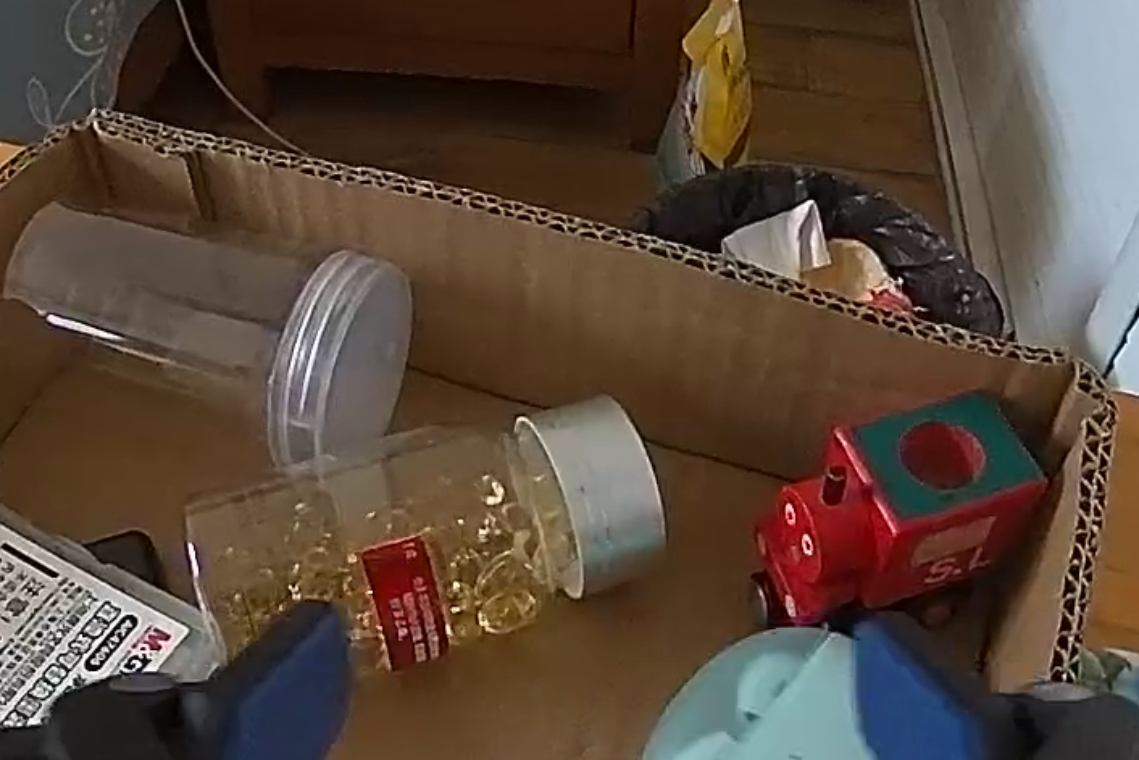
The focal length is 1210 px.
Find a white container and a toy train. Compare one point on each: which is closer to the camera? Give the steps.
White container: at (302, 342), depth ≈ 24.7 cm
Toy train: at (930, 496), depth ≈ 22.3 cm
Compare the depths: 22.3 < 24.7
Closer to the camera: toy train
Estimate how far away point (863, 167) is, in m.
1.237
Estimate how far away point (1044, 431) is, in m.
0.242
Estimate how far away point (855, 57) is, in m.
1.363
